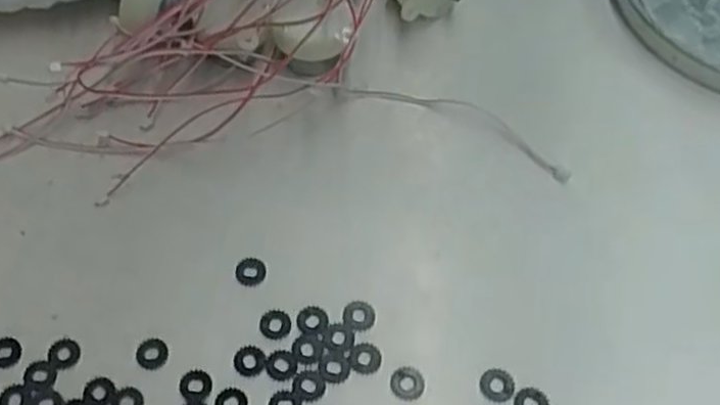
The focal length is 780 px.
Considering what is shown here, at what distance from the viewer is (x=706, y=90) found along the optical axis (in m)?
0.315

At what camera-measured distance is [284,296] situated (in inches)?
10.45

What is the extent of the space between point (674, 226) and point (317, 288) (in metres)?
0.127

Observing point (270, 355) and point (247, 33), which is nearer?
point (270, 355)

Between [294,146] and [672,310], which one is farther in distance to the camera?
[294,146]

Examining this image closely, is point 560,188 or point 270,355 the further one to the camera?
point 560,188

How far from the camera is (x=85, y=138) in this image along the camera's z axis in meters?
0.296

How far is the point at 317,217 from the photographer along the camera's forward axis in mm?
284

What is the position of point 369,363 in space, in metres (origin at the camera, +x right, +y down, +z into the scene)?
(0.003, 0.053, 0.257)

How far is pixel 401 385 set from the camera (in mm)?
253

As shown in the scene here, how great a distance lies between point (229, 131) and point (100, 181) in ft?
0.174

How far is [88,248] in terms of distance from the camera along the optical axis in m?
0.274

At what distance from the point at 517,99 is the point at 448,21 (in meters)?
0.047

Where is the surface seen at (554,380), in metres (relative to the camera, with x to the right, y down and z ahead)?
(0.061, 0.057, 0.256)

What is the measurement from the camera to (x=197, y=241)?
276mm

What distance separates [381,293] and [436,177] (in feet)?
0.171

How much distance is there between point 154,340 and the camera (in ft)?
0.842

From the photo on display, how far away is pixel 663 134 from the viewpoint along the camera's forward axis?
306 mm

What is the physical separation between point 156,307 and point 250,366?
4.0 centimetres

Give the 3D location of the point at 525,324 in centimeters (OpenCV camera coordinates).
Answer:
(5.4, 4.1, 26.6)
